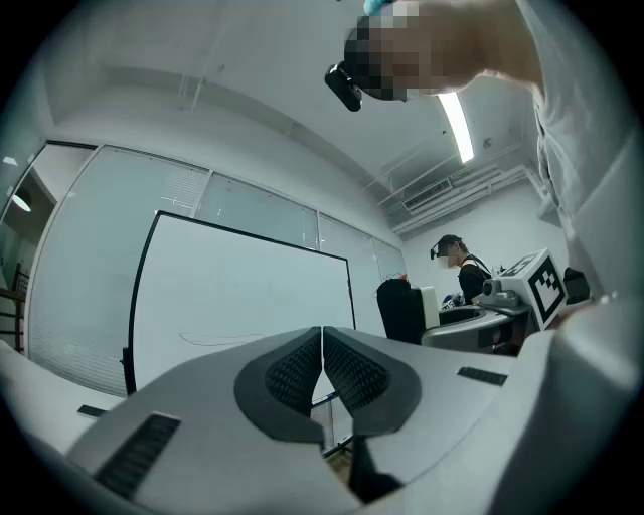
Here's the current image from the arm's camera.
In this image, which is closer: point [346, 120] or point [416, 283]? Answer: point [346, 120]
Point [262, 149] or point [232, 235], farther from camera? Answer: point [262, 149]
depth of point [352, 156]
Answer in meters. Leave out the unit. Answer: 1.84
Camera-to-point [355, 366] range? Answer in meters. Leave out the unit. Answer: 0.07
